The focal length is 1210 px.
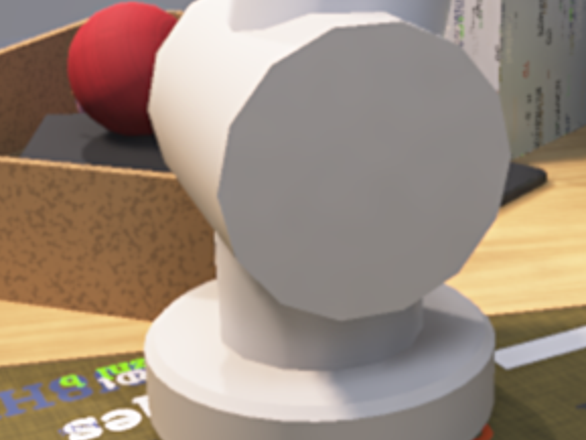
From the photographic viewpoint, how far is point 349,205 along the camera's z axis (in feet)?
1.39

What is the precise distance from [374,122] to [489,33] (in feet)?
1.26

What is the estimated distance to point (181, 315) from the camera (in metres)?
0.52

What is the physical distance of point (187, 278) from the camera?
0.58m

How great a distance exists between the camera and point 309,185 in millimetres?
416

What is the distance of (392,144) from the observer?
0.42 metres

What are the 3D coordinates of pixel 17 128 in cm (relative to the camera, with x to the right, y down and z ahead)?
(-19.2, -6.4, 85.5)

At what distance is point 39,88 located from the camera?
875 millimetres

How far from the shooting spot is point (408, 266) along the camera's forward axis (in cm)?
43.9

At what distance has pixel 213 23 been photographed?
18.40 inches

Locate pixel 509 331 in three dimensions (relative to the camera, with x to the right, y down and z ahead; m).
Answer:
(0.104, 0.053, 0.575)

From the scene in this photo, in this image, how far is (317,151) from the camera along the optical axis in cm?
41.3

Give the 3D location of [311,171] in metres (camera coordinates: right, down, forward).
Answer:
(0.006, -0.017, 0.415)
